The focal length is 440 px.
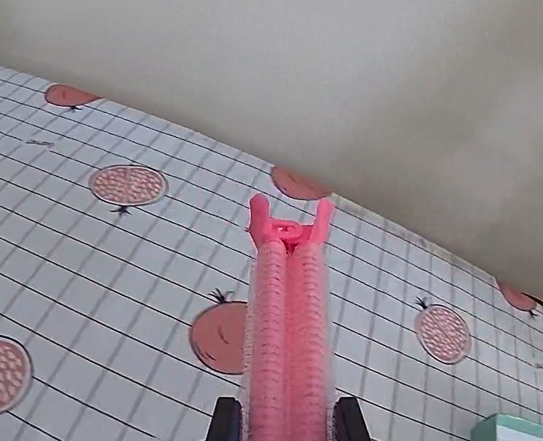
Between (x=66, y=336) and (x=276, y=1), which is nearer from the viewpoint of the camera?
(x=66, y=336)

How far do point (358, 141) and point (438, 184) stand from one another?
0.354ft

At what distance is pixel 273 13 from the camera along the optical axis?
1.447 feet

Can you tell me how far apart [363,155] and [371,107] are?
6.1 centimetres

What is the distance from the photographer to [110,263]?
0.322m

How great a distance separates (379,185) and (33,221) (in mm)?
383

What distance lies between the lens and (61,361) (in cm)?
25.1

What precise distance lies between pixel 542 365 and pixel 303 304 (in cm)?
41.0

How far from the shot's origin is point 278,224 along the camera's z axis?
0.156 metres

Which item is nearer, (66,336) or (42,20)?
(66,336)

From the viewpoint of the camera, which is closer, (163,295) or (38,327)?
(38,327)

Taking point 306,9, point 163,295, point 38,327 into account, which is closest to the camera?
point 38,327

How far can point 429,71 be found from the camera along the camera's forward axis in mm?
427

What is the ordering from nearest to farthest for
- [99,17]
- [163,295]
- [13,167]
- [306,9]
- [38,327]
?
[38,327], [163,295], [13,167], [306,9], [99,17]

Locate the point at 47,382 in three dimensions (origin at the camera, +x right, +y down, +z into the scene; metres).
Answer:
(-0.145, 0.097, 0.237)

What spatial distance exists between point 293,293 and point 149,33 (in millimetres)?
462

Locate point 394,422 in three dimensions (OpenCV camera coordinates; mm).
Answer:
(93, 150, 293)

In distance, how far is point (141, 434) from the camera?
0.235 metres

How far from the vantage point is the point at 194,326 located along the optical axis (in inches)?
11.96

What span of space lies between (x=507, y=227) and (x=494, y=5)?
0.899 feet

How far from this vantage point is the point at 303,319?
127 millimetres

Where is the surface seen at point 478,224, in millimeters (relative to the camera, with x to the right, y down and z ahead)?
(259, -3, 506)

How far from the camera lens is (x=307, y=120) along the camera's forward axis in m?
0.501
